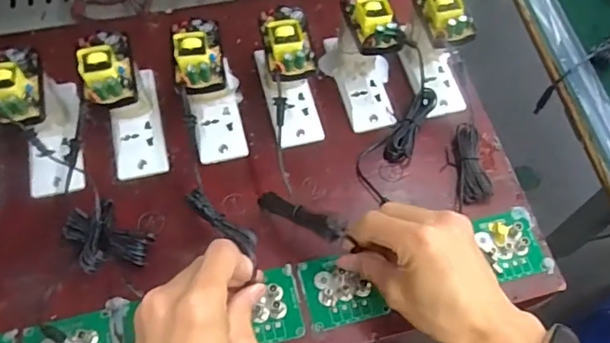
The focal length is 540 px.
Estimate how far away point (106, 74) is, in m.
0.422
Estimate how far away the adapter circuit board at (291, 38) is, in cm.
46.3
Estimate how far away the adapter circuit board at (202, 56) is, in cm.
45.0
